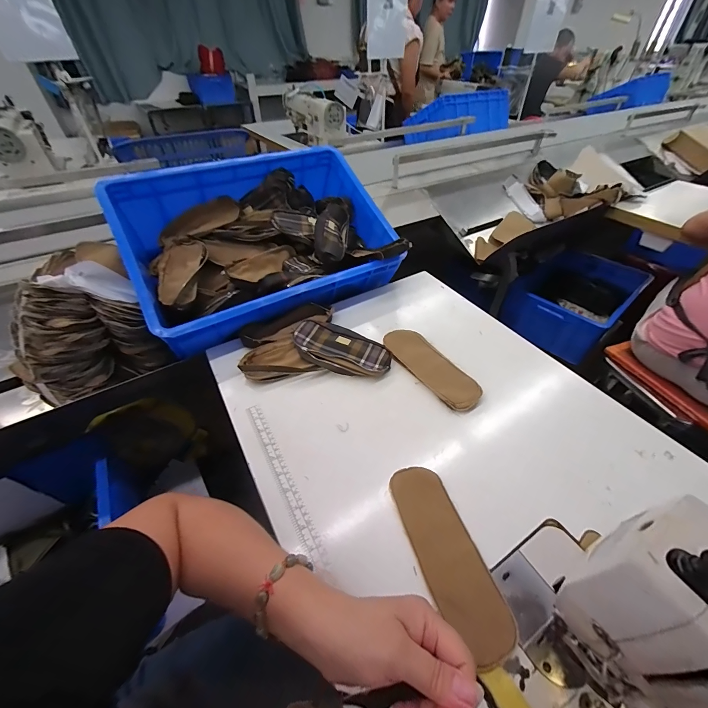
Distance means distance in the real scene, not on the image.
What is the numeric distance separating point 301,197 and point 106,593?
37.21 inches

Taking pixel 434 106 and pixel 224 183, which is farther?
pixel 434 106

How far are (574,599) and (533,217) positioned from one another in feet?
3.936

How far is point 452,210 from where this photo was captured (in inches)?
44.44

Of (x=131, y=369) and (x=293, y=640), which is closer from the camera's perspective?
(x=293, y=640)

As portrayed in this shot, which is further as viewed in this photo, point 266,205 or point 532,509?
point 266,205

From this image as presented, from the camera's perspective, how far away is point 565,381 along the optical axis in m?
0.506

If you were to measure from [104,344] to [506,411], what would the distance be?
2.186 ft

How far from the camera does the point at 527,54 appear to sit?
189.5 cm

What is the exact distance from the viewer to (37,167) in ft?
3.904

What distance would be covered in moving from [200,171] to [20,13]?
1032 mm

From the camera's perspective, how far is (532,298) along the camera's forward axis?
45.38 inches

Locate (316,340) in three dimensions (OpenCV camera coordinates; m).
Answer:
(-0.068, -0.025, 0.566)

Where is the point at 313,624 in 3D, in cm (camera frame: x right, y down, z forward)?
(-3.0, 20.5, 23.5)

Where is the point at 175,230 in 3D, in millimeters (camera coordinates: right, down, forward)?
(-398, -274, 694)

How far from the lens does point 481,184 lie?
3.650ft

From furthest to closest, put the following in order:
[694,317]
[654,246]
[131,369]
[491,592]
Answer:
[654,246], [694,317], [131,369], [491,592]

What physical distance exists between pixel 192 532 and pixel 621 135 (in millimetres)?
2226

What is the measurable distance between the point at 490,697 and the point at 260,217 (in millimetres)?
847

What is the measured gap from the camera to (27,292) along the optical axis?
483mm

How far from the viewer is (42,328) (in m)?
0.468

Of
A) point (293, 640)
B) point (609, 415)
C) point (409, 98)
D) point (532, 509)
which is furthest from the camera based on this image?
point (409, 98)

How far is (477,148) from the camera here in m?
1.274
